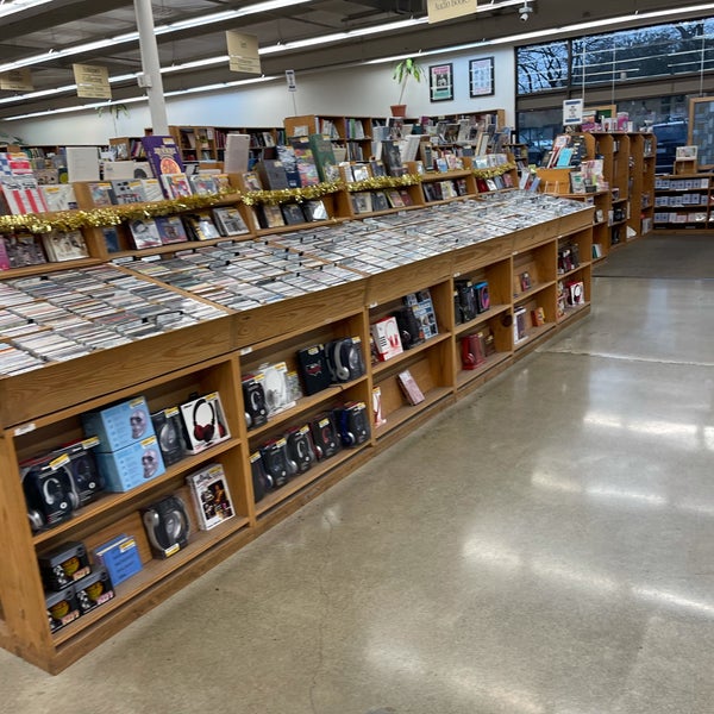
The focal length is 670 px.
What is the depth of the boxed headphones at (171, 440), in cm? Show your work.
Endpoints: (163, 409), (177, 462)
Physical span: about 24.5 cm
Apparent span = sqrt((177 - 163)^2 + (462 - 409)^2) = 55 px
Distance from the camera = focal length * physical span / apparent span = 670 * 24.5 / 55 = 298.5 cm
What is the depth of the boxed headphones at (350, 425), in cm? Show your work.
Endpoints: (349, 402), (356, 446)
Physical span: about 26.8 cm
Apparent span = sqrt((356 - 349)^2 + (446 - 402)^2) = 45 px
Distance from the camera = focal length * physical span / apparent span = 670 * 26.8 / 45 = 399.0 cm
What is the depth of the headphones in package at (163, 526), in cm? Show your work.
Endpoints: (159, 500), (175, 554)
Physical span: about 25.2 cm
Apparent span = sqrt((175 - 159)^2 + (554 - 500)^2) = 56 px
Distance from the camera = focal length * physical span / apparent span = 670 * 25.2 / 56 = 301.5 cm
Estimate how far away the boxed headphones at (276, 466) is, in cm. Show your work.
Endpoints: (269, 442), (285, 484)
Physical span: about 23.6 cm
Apparent span = sqrt((285 - 269)^2 + (484 - 442)^2) = 45 px
Distance from the camera = focal length * physical span / apparent span = 670 * 23.6 / 45 = 351.4 cm
